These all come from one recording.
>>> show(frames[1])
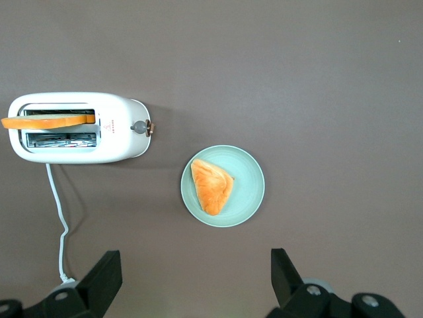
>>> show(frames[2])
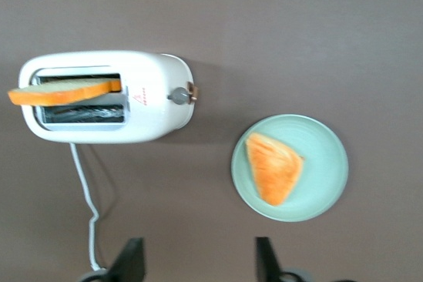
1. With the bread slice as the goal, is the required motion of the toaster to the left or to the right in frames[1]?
right
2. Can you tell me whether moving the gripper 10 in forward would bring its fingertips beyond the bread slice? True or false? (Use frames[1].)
False.
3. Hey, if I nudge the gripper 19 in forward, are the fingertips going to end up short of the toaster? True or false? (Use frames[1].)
False.
